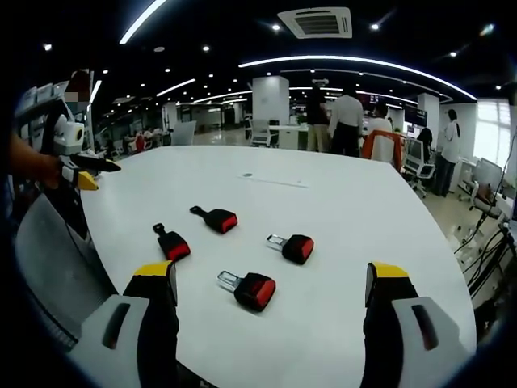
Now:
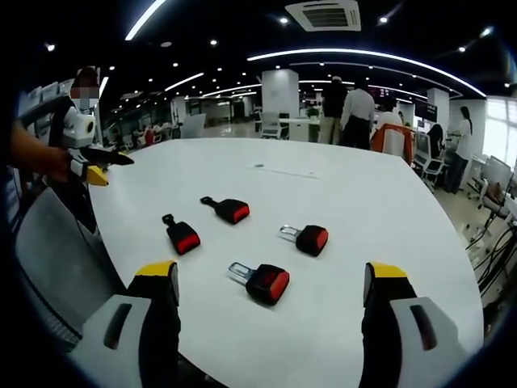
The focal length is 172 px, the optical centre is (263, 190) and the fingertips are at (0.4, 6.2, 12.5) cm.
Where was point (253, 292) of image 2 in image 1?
[241, 299]
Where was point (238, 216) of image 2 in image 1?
[227, 225]
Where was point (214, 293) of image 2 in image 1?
[204, 300]
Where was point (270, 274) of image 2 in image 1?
[256, 282]
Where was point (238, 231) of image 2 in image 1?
[227, 241]
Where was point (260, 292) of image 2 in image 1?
[248, 299]
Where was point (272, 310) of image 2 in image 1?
[260, 317]
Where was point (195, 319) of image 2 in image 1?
[188, 325]
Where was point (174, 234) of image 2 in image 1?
[165, 243]
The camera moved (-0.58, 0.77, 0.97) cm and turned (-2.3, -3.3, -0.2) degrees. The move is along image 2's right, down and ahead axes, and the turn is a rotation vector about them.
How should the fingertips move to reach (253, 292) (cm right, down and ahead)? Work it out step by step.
Same point in image 1: (241, 299)
Lens distortion: too large to triangulate
Depth by eye ~ 19.4 cm
Right of the camera ~ -1.3 cm
Down from the camera ~ 13.4 cm
Offset = (right, down, depth) - fingertips = (-1.3, 13.4, 19.4) - (0.4, 6.2, 12.5) = (-1.7, 7.2, 6.9) cm
Between the fingers? no
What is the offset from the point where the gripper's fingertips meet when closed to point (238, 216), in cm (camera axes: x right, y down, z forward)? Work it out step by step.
Same point in image 1: (227, 225)
Lens distortion: small
With the camera's turn undone = (227, 225) rotated by (2.3, 3.3, 0.2) degrees = (237, 217)
Shift in x = 237 - 238 = -1 px, too small to triangulate
Depth by eye ~ 36.4 cm
Right of the camera ~ -5.4 cm
Down from the camera ~ 5.7 cm
Offset = (right, down, depth) - fingertips = (-5.4, 5.7, 36.4) - (0.4, 6.2, 12.5) = (-5.8, -0.5, 23.9) cm
Between the fingers? no
